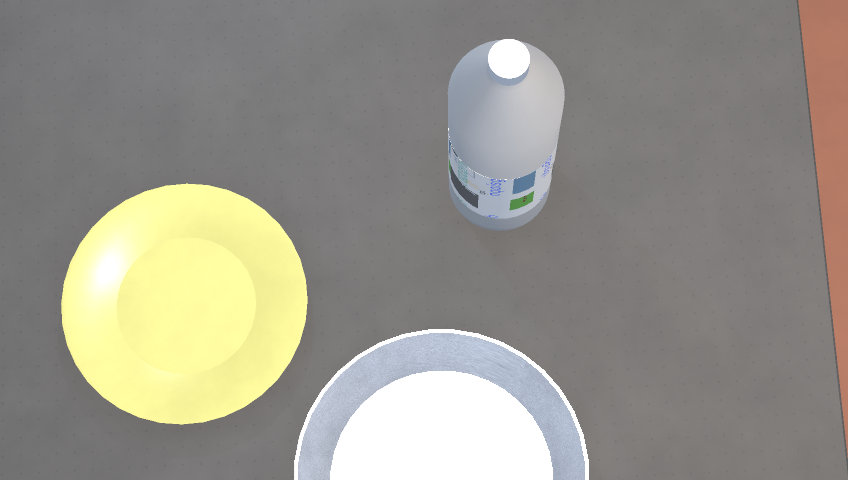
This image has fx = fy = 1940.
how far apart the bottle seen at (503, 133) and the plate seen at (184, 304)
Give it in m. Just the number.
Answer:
0.37
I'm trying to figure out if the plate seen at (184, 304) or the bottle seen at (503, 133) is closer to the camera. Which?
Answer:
bottle
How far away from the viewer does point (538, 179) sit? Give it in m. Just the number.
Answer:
1.56
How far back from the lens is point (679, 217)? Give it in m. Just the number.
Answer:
1.67
